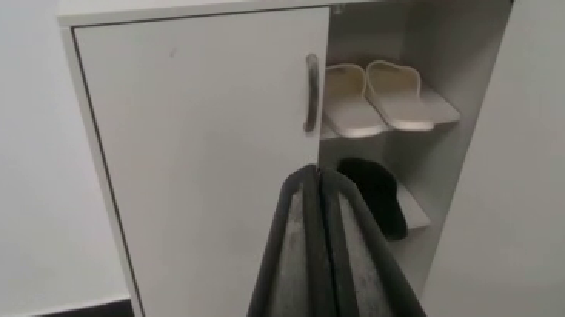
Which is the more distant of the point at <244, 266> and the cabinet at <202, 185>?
The point at <244, 266>

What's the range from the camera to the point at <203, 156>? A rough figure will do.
About 57 centimeters

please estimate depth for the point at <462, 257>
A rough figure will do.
About 81 centimeters

